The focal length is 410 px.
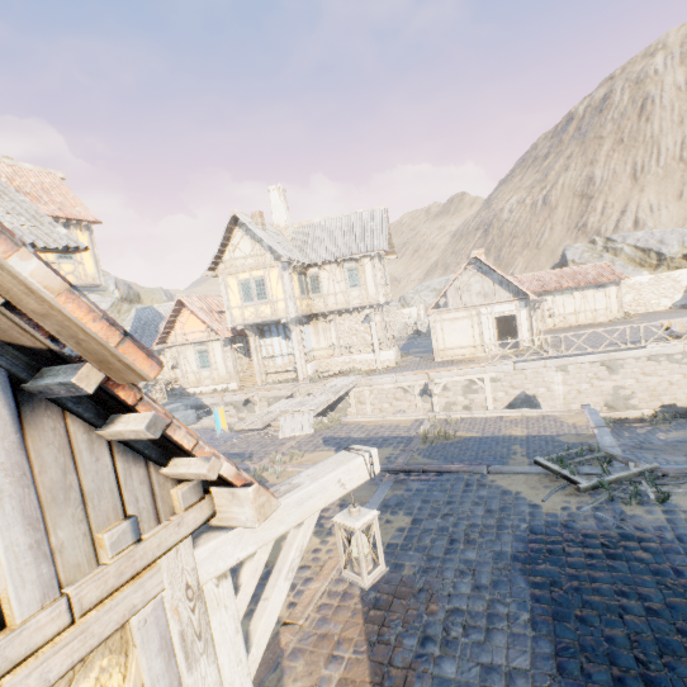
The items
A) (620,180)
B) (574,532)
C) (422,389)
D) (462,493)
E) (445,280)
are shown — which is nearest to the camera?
(574,532)

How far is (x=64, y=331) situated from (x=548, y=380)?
21619mm

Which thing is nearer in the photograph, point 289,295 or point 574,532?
point 574,532

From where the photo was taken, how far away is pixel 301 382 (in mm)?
23368

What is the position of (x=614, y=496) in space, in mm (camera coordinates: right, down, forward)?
(4843, 2731, 6976)

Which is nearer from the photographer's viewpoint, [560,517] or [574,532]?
[574,532]

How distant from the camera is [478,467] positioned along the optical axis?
29.4ft

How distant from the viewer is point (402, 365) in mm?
24879

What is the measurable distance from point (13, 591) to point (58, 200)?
76.1ft

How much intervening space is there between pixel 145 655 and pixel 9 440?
1115 millimetres

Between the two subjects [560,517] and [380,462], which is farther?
[380,462]

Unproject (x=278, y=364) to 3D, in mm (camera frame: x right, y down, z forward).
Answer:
(-4016, 1328, 25589)

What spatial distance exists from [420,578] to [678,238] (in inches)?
1651

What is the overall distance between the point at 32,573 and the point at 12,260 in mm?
1102

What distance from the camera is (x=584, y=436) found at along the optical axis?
981 centimetres

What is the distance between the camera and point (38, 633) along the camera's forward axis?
1468 millimetres

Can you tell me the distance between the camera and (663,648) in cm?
407

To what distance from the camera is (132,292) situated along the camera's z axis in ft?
184

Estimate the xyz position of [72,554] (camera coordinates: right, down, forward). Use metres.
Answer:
(-1.06, 0.83, 1.64)

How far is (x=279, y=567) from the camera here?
262cm

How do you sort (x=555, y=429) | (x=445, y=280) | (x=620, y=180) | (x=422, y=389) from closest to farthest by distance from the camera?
(x=555, y=429)
(x=422, y=389)
(x=445, y=280)
(x=620, y=180)

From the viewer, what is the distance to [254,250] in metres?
22.8

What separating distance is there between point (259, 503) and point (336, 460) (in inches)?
36.5
